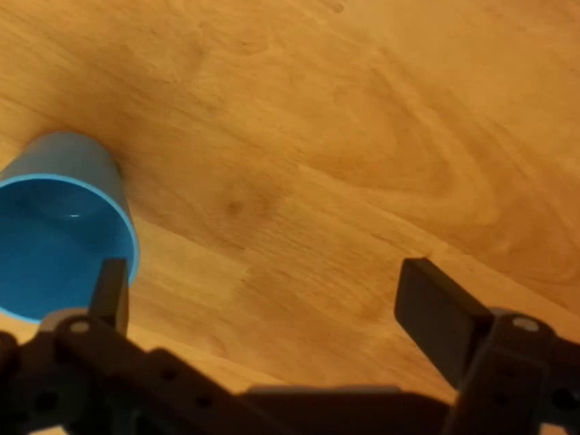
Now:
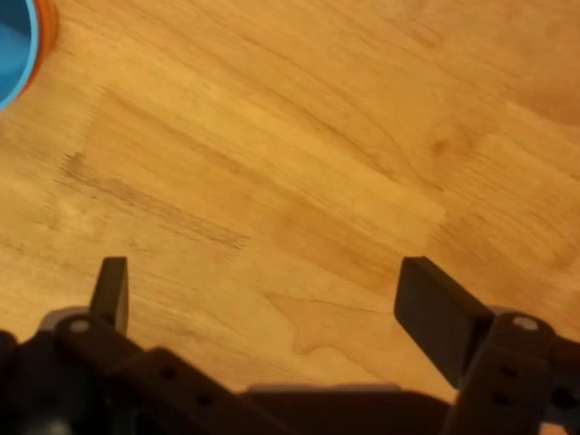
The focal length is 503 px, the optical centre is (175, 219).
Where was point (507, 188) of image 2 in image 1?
[308, 246]
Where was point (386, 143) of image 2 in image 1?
[177, 204]
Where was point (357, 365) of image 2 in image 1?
hidden
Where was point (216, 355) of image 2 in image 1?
hidden
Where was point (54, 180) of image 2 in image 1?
out of view
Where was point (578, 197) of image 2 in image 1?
[381, 254]
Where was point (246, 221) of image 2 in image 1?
hidden
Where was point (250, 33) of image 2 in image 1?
[9, 92]
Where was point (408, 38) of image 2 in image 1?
[186, 100]
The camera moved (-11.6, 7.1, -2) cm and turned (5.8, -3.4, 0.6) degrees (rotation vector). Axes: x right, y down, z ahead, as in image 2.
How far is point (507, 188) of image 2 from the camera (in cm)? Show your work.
In image 1: (308, 246)
Lens distortion: small
Corrected for the turn = (308, 246) rotated by (-5.8, 3.4, -0.6) degrees = (343, 297)
Disparity in x = 343 - 507 = -164 px
Pixels from centre = 343 - 175 = 168 px
Depth = (focal length × move right - pixels from centre × move ahead) / disparity = (503 × (-11.6) - 168 × (-2)) / (-164) = (-5834.8 - (-336)) / (-164) = -5498.8 / (-164) = 33.5 cm
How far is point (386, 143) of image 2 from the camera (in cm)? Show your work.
In image 1: (177, 204)
Lens distortion: small
Corrected for the turn = (177, 204) rotated by (-5.8, 3.4, -0.6) degrees = (207, 255)
Disparity in x = 207 - 386 = -179 px
Pixels from centre = 207 - 175 = 32 px
Depth = (focal length × move right - pixels from centre × move ahead) / disparity = (503 × (-11.6) - 32 × (-2)) / (-179) = (-5834.8 - (-64)) / (-179) = -5770.8 / (-179) = 32.2 cm
